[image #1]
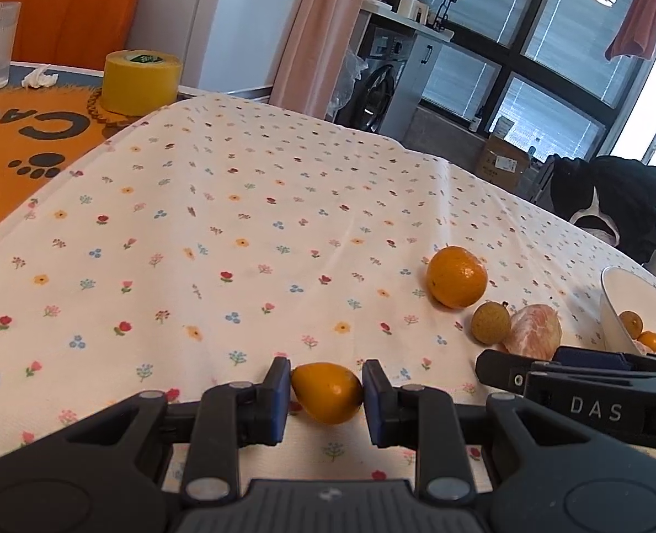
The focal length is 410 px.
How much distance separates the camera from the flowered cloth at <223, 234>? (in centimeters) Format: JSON {"estimate_cm": 23.3}
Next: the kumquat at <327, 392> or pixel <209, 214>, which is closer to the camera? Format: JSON {"estimate": "kumquat at <327, 392>"}
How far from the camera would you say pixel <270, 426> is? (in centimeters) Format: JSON {"estimate_cm": 10.2}
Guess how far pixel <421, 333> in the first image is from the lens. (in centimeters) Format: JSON {"estimate_cm": 22.0}
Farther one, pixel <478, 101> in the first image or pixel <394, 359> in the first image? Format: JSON {"estimate": "pixel <478, 101> in the first image"}
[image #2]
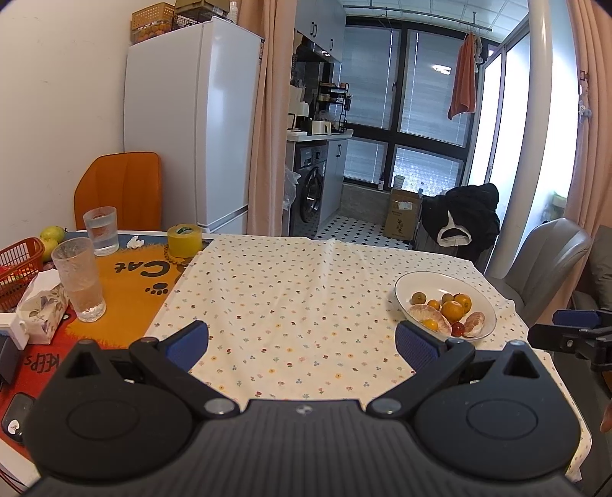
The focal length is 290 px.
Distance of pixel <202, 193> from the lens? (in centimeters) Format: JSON {"estimate_cm": 104.6}
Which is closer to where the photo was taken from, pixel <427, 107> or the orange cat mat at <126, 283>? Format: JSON {"estimate": "orange cat mat at <126, 283>"}
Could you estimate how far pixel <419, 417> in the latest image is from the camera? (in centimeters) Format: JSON {"estimate_cm": 5.3}
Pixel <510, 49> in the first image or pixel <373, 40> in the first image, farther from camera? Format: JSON {"estimate": "pixel <510, 49> in the first image"}
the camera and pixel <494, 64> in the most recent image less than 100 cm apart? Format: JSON {"estimate": false}
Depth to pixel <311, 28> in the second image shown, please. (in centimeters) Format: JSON {"estimate_cm": 161.9}
